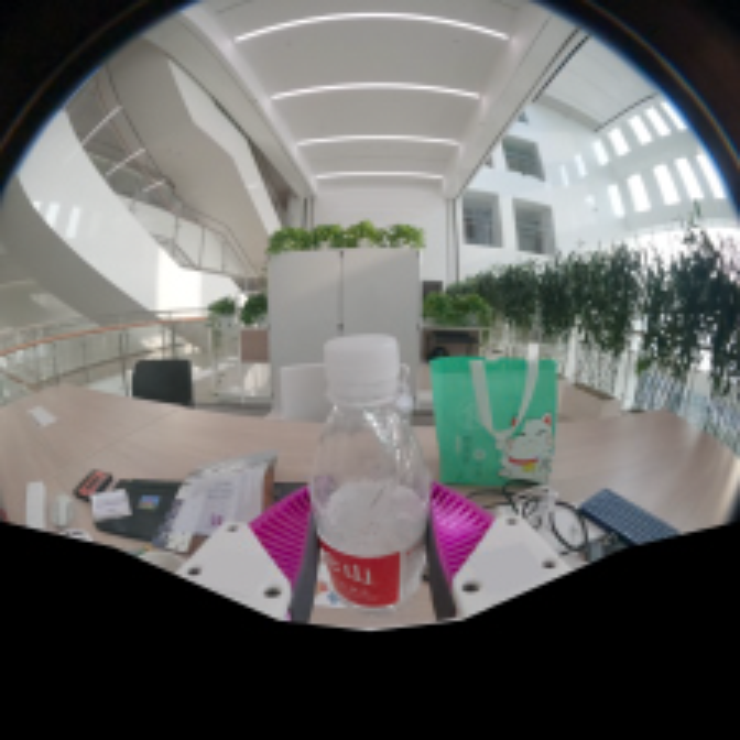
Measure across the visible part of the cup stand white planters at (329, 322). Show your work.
Actual size ≈ 150.5 cm
Opposite edges: (270, 327), (421, 316)
Apparent size = sqrt((421 - 270)^2 + (327 - 316)^2) = 151 px
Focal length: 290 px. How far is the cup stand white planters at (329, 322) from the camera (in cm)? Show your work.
Distance from the camera = focal length * actual size / apparent size = 290 * 150.5 / 151 = 289.0 cm
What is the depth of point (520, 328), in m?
3.705
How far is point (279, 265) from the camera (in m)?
2.686
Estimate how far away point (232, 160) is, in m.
3.161
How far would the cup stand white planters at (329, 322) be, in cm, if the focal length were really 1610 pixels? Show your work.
Distance from the camera = focal length * actual size / apparent size = 1610 * 150.5 / 151 = 1604.7 cm
